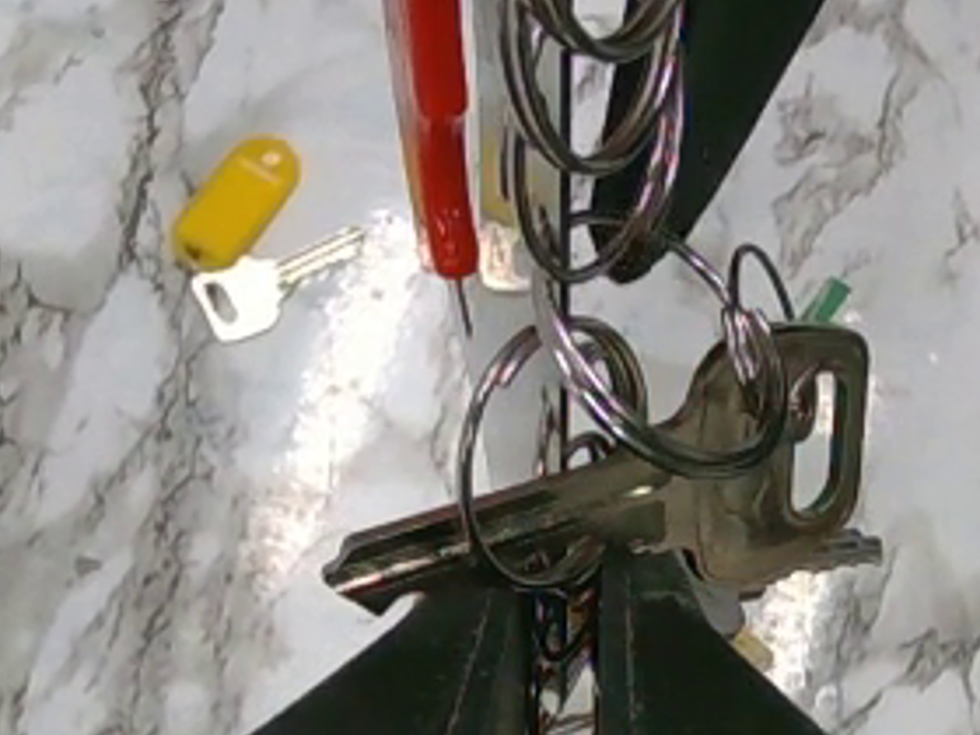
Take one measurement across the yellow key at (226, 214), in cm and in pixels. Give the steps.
Physical size ≈ 4.9 cm
Edges: (187, 264), (286, 141)
Apparent size = √((286 − 187)² + (264 − 141)²) = 158 px
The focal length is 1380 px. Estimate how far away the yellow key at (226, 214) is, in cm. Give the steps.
Distance = focal length × physical size ÷ apparent size = 1380 × 4.9 ÷ 158 = 42.8 cm
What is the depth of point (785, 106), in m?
0.463
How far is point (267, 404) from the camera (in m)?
0.398
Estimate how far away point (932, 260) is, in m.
0.457
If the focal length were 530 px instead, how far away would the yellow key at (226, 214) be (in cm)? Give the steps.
Distance = focal length × physical size ÷ apparent size = 530 × 4.9 ÷ 158 = 16.4 cm
